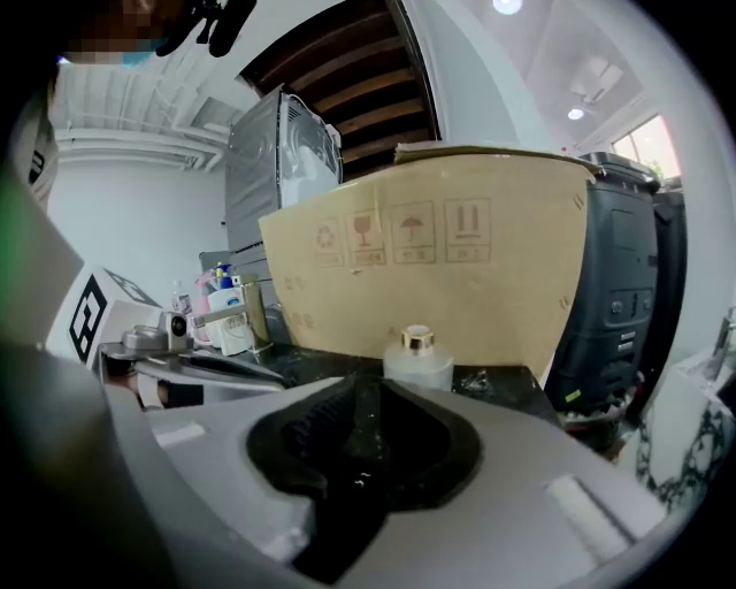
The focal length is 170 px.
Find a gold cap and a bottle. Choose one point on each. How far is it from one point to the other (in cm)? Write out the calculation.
Gold cap: pixel (418, 336), depth ≈ 14.7 cm
Bottle: pixel (418, 360), depth ≈ 14.3 cm
Gap in the image plane ≈ 2.1 cm
Depth gap = 14.7 - 14.3 = 0.4 cm
Total distance = sqrt(gap in the image plane^2 + depth gap^2) = sqrt(2.1^2 + 0.4^2) = 2.1 cm
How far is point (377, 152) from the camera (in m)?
1.44
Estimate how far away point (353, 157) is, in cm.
151.6
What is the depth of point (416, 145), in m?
0.15
